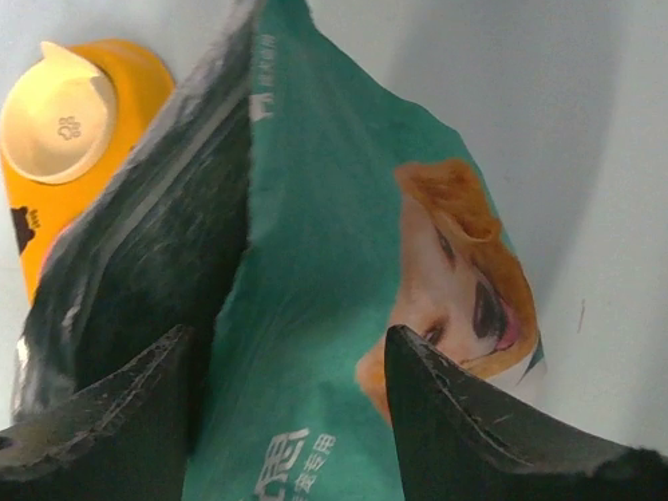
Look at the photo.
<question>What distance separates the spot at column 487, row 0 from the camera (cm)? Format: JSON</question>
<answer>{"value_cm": 52.3}</answer>
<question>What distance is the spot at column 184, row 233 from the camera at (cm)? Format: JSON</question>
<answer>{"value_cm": 14.1}</answer>
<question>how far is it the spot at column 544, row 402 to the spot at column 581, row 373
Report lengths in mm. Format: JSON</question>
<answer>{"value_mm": 36}</answer>
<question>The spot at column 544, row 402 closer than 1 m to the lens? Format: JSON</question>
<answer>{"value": true}</answer>
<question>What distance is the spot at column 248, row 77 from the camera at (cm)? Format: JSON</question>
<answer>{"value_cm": 15.1}</answer>
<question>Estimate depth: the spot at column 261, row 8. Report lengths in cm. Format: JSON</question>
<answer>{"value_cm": 15.6}</answer>
